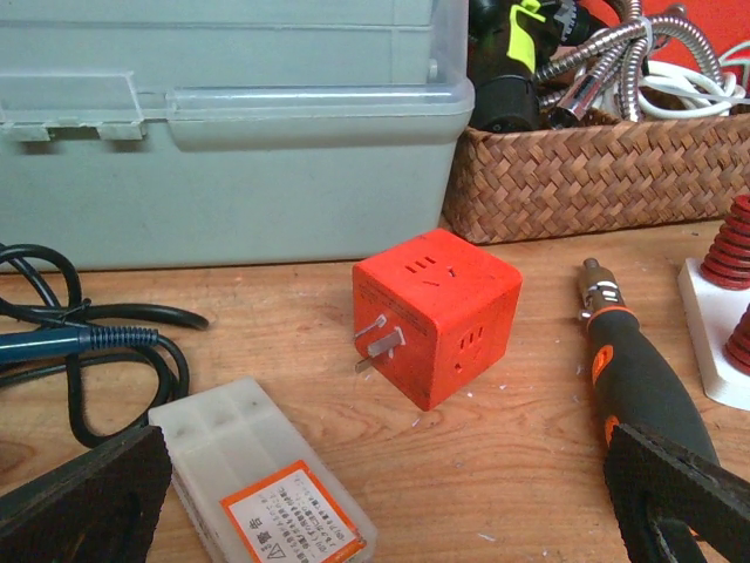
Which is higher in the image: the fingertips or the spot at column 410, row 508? the fingertips
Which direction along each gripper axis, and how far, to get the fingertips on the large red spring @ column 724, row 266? 8.2 inches right, 1.4 inches down, 7.3 inches forward
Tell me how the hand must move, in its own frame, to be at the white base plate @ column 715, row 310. 7.6 inches right, 2.2 inches down, 6.4 inches forward
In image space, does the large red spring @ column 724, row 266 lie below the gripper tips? no
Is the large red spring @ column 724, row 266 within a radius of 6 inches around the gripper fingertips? no
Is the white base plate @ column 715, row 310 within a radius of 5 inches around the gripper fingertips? no
